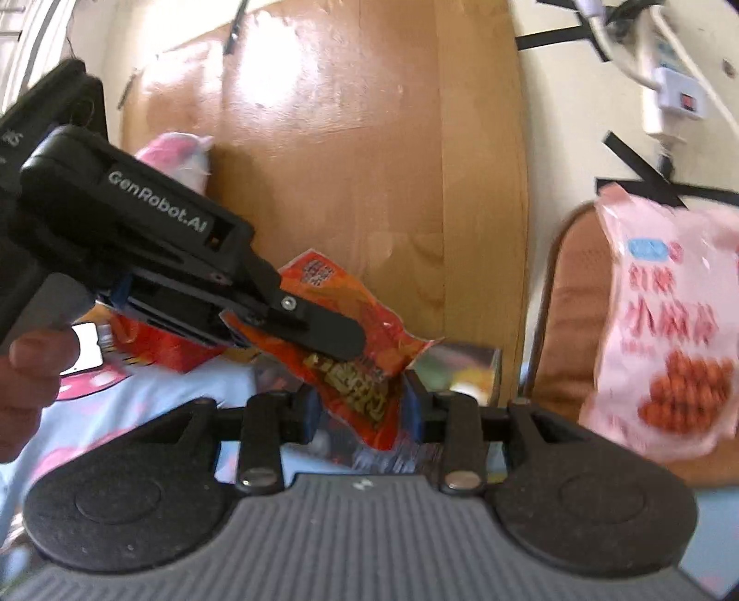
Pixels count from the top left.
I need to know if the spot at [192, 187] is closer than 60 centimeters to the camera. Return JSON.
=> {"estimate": true}
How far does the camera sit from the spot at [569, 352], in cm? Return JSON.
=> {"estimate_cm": 31.1}
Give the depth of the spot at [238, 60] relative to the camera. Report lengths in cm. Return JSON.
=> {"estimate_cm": 40.0}
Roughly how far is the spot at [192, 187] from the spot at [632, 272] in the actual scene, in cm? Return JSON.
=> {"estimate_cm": 48.7}
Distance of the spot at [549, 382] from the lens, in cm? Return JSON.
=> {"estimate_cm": 32.7}
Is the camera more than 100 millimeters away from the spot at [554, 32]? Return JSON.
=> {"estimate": true}
